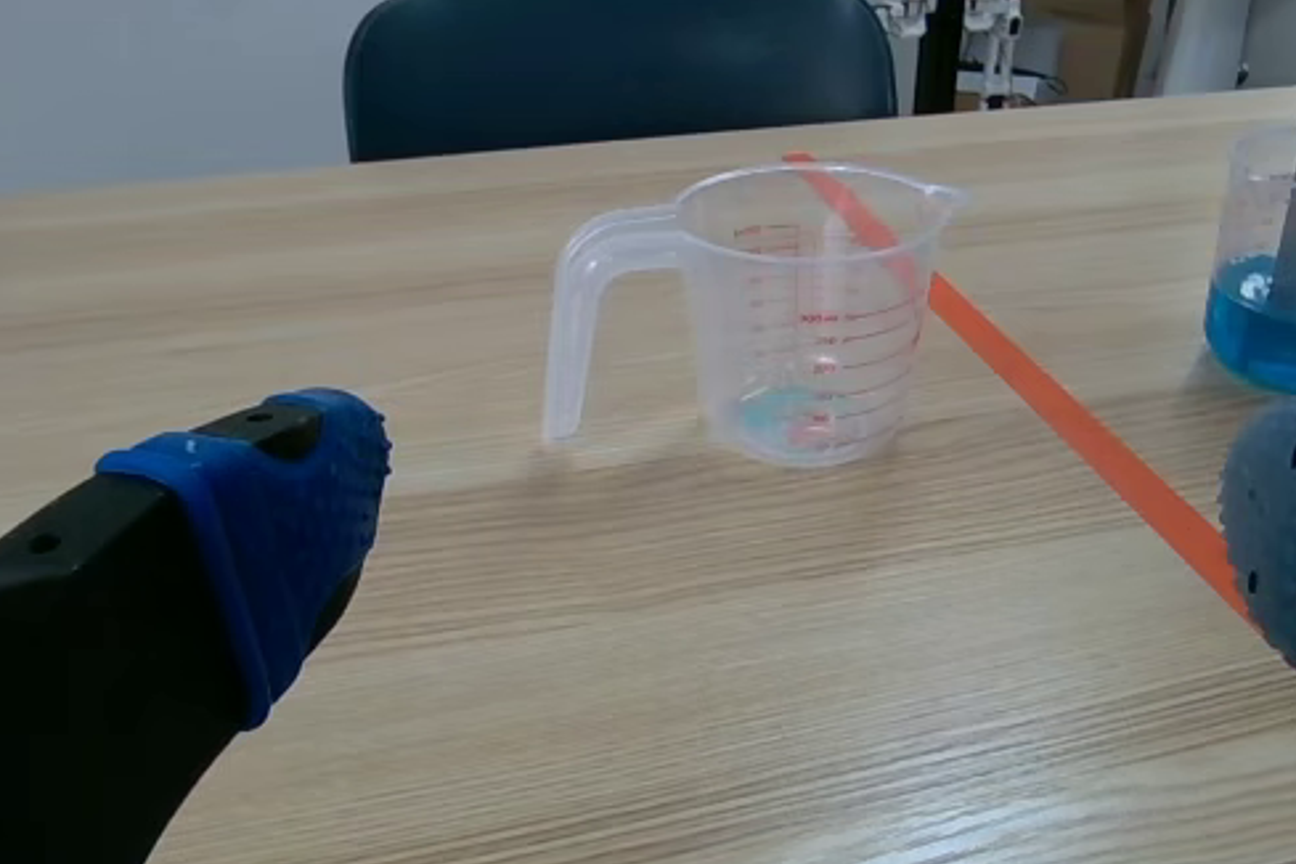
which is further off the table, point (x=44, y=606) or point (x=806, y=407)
Point (x=44, y=606)

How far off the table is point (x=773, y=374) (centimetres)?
Around 4.4 cm

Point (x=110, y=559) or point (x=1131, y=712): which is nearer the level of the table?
Point (x=1131, y=712)

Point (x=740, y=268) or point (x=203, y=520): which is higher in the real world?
Point (x=203, y=520)

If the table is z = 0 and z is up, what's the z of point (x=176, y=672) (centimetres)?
Around 14.7 cm

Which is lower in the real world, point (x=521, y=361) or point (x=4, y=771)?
Point (x=521, y=361)

